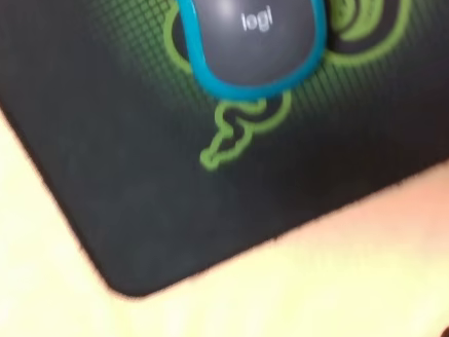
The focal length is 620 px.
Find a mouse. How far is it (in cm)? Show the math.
Position in the image: (255, 32)
Endpoints: (186, 40), (325, 40)
Size in the image = 325 - 186 = 139 px
Physical size ~ 5.3 cm
Depth = focal length * physical size / size in the image = 620 * 5.3 / 139 = 23.6 cm
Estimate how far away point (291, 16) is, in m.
0.23
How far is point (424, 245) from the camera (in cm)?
30.0
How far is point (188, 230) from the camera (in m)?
0.30
